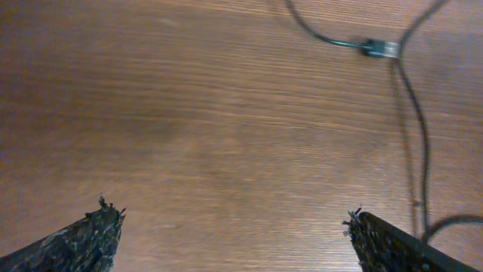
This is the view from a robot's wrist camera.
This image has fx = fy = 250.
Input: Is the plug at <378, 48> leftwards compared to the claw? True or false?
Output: False
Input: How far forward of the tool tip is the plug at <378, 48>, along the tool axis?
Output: 161 millimetres
